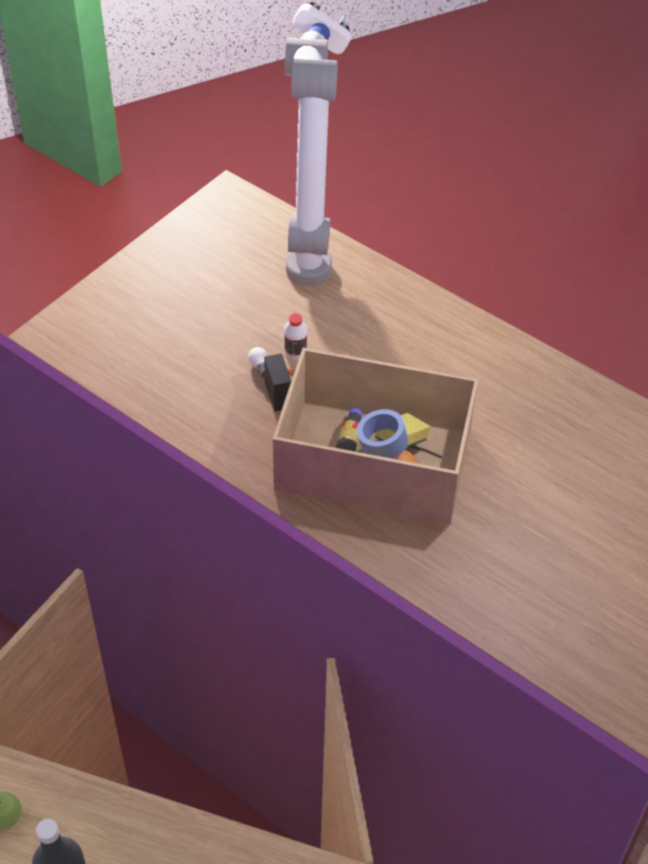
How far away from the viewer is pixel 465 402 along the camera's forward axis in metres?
2.94

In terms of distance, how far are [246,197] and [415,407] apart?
2.783 ft

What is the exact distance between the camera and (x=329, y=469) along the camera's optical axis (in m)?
2.81

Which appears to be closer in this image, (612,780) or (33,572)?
(612,780)

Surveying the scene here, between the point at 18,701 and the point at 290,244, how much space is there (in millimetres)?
1238

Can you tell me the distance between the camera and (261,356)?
3.10 m

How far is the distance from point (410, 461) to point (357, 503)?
5.55 inches

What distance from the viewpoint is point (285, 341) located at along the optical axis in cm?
311.4

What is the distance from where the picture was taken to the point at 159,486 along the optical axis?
255.6 centimetres

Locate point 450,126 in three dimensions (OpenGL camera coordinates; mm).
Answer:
(470, 1132, -5074)

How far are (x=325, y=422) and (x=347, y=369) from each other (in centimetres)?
14.3

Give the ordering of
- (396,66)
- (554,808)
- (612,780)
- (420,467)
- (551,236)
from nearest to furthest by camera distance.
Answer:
1. (612,780)
2. (554,808)
3. (420,467)
4. (551,236)
5. (396,66)

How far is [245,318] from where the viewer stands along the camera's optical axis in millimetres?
3225

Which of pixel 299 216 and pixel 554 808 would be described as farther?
pixel 299 216

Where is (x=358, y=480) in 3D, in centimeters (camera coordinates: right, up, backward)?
(7.0, -10.0, -281.2)

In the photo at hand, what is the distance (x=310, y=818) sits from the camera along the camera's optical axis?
123.87 inches

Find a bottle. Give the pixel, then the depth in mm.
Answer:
[349, 431], 2932 mm

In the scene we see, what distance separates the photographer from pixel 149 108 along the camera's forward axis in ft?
16.78
